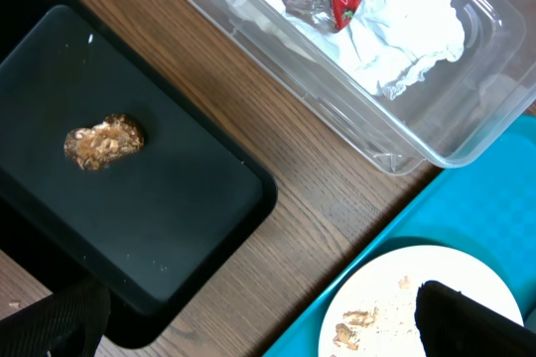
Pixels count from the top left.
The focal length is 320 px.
### How far must the fingertips go to be at the black tray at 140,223?
23.1 cm

### Question for the scene: gripper goes 26 cm ahead in its facing direction — is the brown food scrap at 100,144 still beyond it?
No

### Which direction, left or right, aligns the end effector with the brown food scrap at 100,144?
Left

